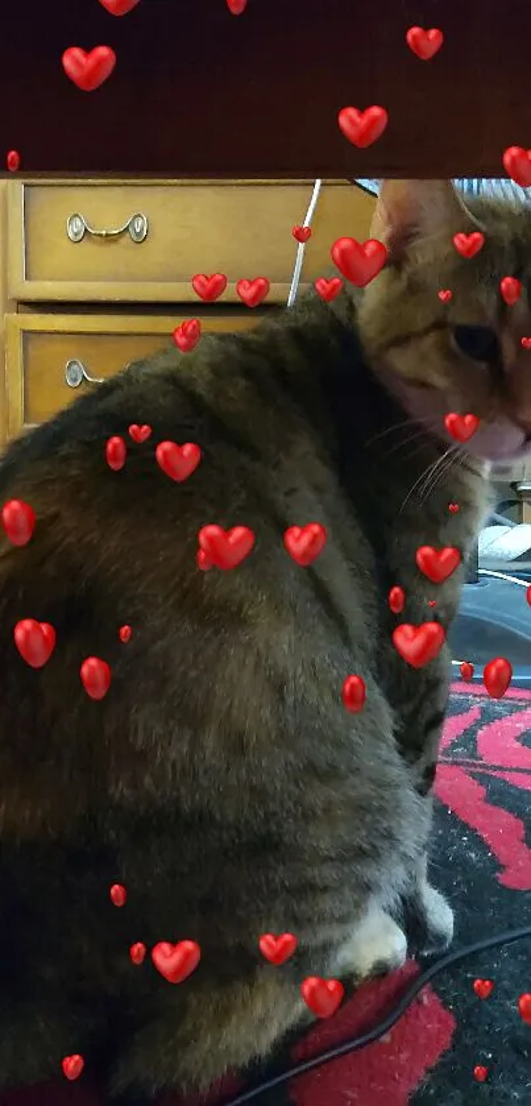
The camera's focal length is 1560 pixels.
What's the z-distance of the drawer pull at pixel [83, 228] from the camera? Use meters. about 1.95 meters
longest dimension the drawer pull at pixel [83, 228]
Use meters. about 0.10 meters
